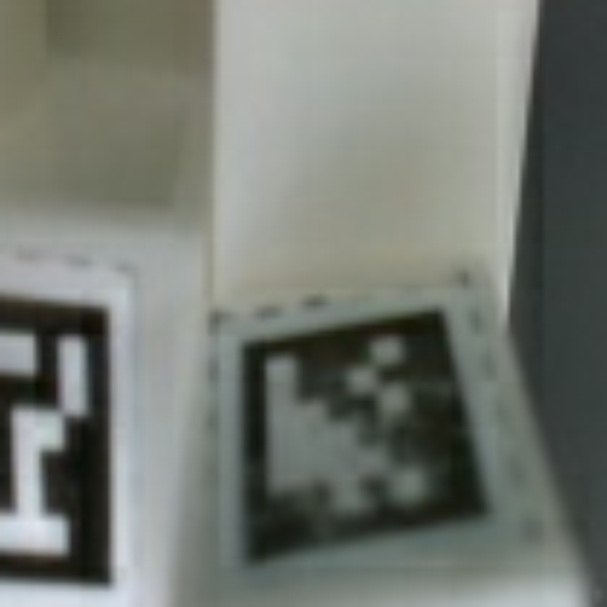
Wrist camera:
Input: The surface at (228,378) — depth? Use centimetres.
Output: Looks like 7.6 centimetres.
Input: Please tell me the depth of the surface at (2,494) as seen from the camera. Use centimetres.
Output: I'd say 10.2 centimetres.
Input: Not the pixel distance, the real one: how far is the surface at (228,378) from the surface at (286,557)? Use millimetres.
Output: They're about 16 millimetres apart.
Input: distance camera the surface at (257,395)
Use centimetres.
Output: 7.4 centimetres, roughly.
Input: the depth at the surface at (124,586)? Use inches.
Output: It's 4.1 inches away.
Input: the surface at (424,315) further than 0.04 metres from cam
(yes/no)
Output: yes
